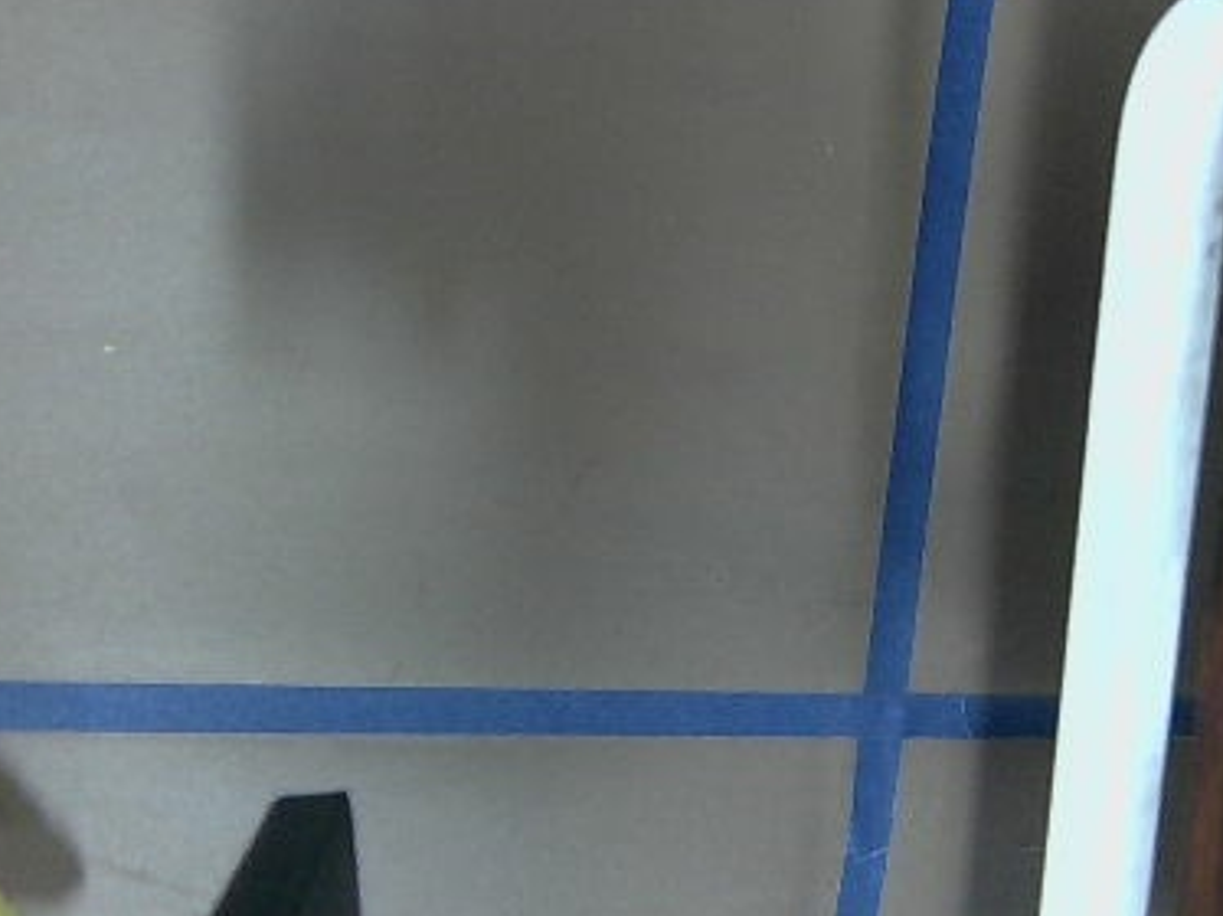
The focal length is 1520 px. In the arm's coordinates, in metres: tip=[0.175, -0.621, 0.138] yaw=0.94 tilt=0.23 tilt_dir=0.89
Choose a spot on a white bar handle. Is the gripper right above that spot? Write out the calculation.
White bar handle: pixel (1214, 40)
Spot straight below the gripper: (585, 476)
Offset right in the image ≈ 0.040 m
Offset up in the image ≈ 0.080 m
Image right, in the arm's axes = (cos(yaw), sin(yaw)) = (cos(0.94), sin(0.94)) = (0.590, 0.808)
Image up, in the arm's axes = (-sin(yaw), cos(yaw)) = (-0.808, 0.590)
Move = offset right × image right + offset up × image up = 0.040 × (0.590, 0.808) + 0.080 × (-0.808, 0.590) = (-0.041, 0.080) m
Goal = tip + move = (0.175, -0.621) + (-0.041, 0.080) = (0.134, -0.541) m
Length of the move = √((-0.041)² + 0.080²) = 0.090 m
Lined up (within 0.02 m)? 0.090 ≥ 0.02, so no
